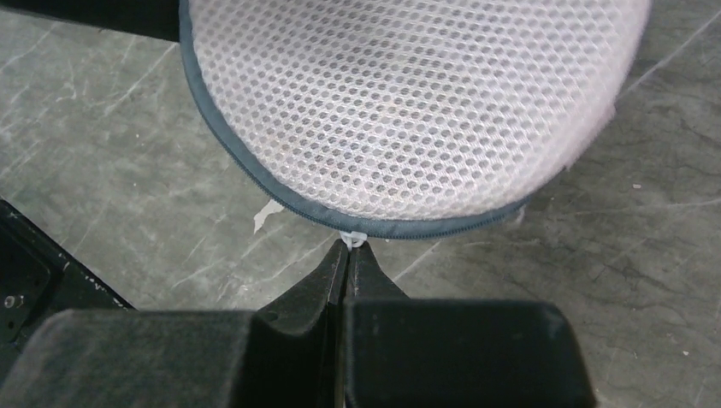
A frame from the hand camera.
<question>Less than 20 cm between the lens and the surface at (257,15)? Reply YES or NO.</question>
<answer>YES</answer>
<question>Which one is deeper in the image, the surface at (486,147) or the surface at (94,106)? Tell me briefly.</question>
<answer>The surface at (94,106), I'd say.</answer>
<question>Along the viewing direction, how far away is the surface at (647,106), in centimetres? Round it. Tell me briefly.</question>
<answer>23 cm or so.</answer>
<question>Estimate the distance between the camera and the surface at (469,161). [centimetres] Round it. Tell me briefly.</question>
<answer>It's roughly 12 cm from the lens.</answer>
